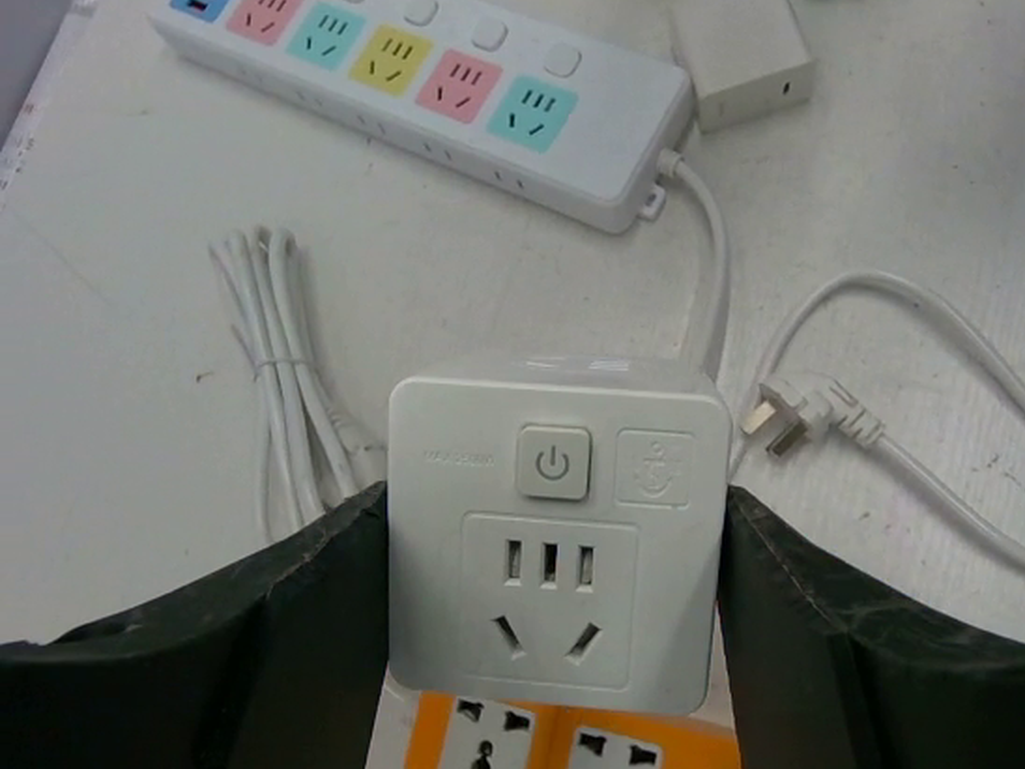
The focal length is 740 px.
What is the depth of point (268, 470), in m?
0.323
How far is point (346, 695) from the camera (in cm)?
11.2
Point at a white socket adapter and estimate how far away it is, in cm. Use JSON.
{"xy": [558, 483], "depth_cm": 12.4}
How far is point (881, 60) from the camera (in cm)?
35.5
